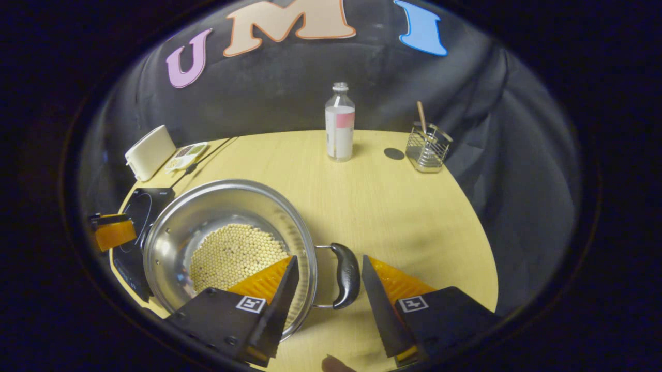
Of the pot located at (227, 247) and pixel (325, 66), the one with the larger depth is pixel (325, 66).
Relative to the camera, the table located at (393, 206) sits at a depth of 27.4 cm.
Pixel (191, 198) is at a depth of 19.6 cm.
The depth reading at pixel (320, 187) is 31.1 cm.
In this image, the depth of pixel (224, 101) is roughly 37.9 cm.
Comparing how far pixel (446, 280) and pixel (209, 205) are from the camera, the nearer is pixel (446, 280).
